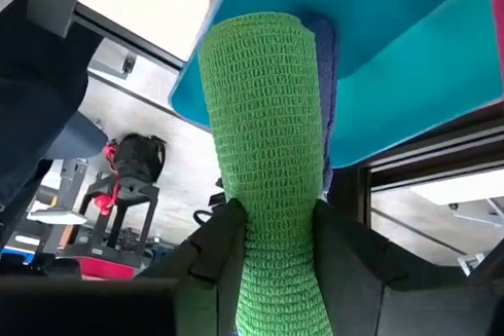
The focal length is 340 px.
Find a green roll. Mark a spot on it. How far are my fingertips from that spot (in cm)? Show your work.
Where the fingertips would meet: pixel (277, 212), depth ≈ 10.9 cm
Green roll: pixel (257, 53), depth ≈ 10.0 cm
Forward = object depth − fingertip depth = 10.0 − 10.9 = -0.9 cm
Right of the fingertips ≈ -0.7 cm
Down from the fingertips ≈ -4.9 cm
Distance = √(forward² + right² + down²) = √((-0.9)² + (-0.7)² + (-4.9)²) = 5.0 cm
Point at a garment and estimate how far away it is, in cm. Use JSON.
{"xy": [1, 92], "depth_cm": 53.7}
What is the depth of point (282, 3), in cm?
19.6
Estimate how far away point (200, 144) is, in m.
2.27
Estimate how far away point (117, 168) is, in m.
2.23
